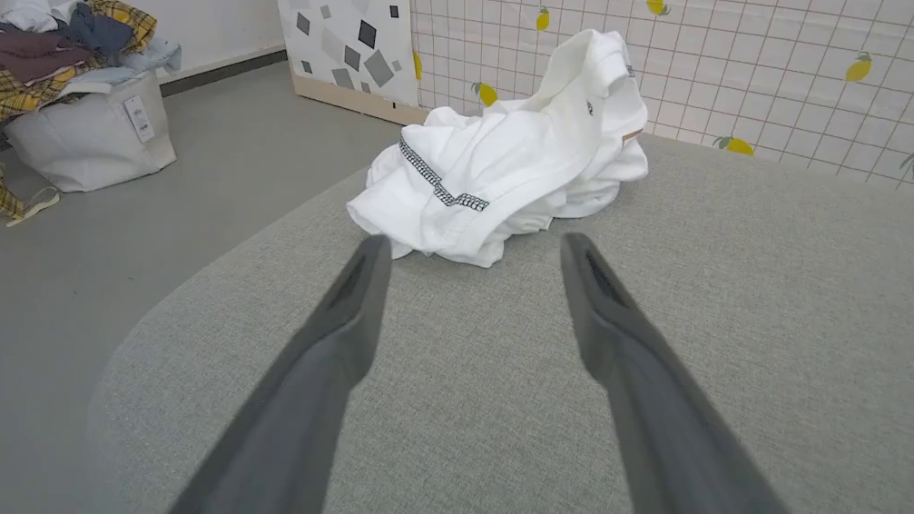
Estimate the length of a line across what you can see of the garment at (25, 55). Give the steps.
Physical span ≈ 10.3 cm
Edges: (23, 82), (27, 33)
Span in the image = √((27 − 23)² + (82 − 33)²) = 49 px
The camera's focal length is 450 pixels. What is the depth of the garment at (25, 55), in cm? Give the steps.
Depth = focal length × physical span ÷ span in the image = 450 × 10.3 ÷ 49 = 94.6 cm
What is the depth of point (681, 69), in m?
0.904
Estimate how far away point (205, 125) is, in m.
1.475
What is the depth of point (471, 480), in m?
0.204
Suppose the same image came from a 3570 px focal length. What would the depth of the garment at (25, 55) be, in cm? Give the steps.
Depth = focal length × physical span ÷ span in the image = 3570 × 10.3 ÷ 49 = 750.4 cm
